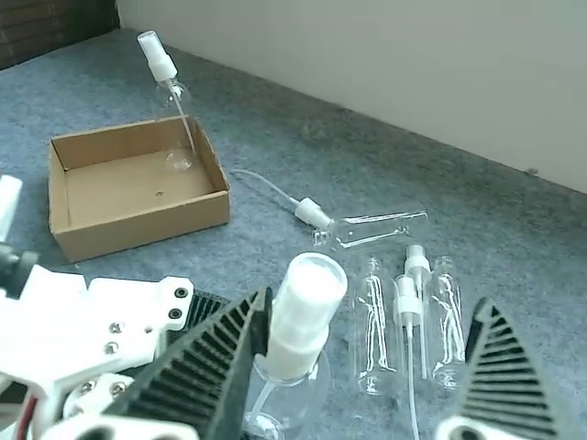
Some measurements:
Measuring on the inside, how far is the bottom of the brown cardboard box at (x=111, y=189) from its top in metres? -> 0.041 m
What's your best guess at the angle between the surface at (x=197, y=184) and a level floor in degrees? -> 0 deg
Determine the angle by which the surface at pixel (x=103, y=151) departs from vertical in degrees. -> 1 deg
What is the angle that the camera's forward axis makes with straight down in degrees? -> 44 deg
